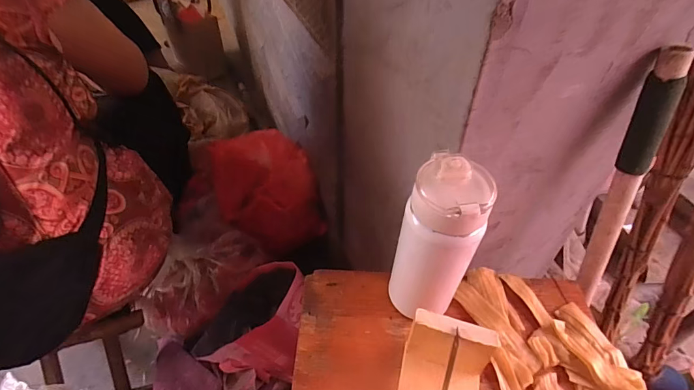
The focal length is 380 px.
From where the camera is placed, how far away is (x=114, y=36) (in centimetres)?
61.5

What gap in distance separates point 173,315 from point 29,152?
413 mm

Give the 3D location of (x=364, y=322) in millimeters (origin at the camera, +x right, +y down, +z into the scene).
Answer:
(20, 145, 426)

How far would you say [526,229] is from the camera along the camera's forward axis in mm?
509

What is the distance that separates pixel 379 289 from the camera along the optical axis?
452 millimetres

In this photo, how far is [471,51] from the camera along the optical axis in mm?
286

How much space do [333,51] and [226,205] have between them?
1.552 feet

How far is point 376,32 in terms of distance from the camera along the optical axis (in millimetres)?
418

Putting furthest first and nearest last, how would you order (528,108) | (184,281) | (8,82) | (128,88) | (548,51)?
(184,281)
(128,88)
(8,82)
(528,108)
(548,51)

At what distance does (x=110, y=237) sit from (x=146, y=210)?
0.234ft

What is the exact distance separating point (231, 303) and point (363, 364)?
330 mm

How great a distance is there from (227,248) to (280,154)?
24.3cm

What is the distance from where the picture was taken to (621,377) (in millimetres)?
380

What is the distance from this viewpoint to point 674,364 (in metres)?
0.702

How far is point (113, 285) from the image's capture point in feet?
1.831

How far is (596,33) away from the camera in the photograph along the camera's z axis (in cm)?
30.3

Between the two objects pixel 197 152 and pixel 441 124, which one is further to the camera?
pixel 197 152

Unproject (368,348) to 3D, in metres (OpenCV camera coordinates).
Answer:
(0.024, 0.166, 0.405)

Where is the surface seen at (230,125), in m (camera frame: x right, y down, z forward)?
(-0.354, -0.211, 1.143)

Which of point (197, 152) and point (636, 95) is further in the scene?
point (197, 152)

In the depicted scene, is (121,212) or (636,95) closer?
(636,95)

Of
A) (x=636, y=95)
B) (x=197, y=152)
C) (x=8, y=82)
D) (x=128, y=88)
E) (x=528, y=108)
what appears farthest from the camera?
(x=197, y=152)

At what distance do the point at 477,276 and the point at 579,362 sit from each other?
0.131 meters
